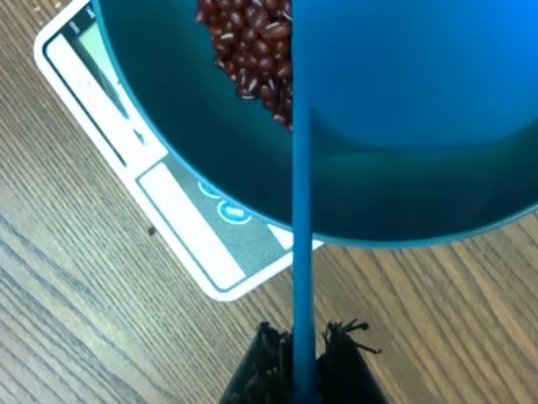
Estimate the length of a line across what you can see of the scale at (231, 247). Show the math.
Actual size ~ 15.2 cm
Opposite edges: (49, 23), (263, 281)
Size in the image = sqrt((263 - 49)**2 + (281 - 23)**2) = 335 px
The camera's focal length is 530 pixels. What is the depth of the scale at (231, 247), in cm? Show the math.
Distance = focal length * actual size / size in the image = 530 * 15.2 / 335 = 24.0 cm
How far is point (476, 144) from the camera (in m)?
0.18
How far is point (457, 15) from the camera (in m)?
0.18
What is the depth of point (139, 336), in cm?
27.0
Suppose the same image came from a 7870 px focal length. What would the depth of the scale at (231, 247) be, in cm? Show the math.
Distance = focal length * actual size / size in the image = 7870 * 15.2 / 335 = 357.1 cm
